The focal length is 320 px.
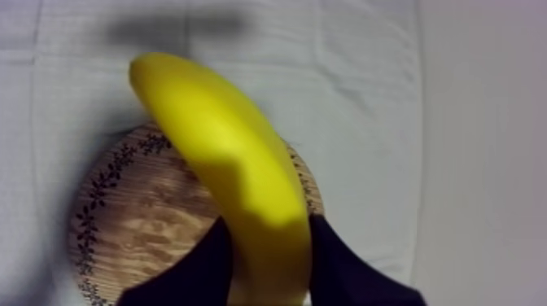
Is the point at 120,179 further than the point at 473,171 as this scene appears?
No

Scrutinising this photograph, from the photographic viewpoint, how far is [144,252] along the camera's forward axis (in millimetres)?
307

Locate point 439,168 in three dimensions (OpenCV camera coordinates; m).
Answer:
(0.255, 0.022, 0.471)

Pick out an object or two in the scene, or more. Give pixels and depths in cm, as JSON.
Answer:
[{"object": "round wooden board", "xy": [130, 220], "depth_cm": 29.7}, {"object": "grey-white cloth", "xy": [350, 98], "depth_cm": 41.2}, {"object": "banana", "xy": [227, 155], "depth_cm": 9.8}]

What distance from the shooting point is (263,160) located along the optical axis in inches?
3.99

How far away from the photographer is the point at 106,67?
10.86 inches

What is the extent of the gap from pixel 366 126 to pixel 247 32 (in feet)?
0.673

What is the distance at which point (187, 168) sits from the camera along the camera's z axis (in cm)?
32.2

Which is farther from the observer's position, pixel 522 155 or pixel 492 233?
pixel 492 233

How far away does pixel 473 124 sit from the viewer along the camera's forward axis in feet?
1.368

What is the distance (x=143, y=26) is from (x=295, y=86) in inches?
7.47

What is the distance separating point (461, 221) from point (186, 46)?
18.15 inches

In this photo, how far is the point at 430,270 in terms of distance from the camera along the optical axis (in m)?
0.482

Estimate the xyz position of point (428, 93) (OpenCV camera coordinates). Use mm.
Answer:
(242, -101, 479)

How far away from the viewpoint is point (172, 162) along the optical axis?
312mm

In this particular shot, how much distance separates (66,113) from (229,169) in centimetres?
26.1

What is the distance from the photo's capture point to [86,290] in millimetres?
270

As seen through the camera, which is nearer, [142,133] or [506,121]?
[142,133]
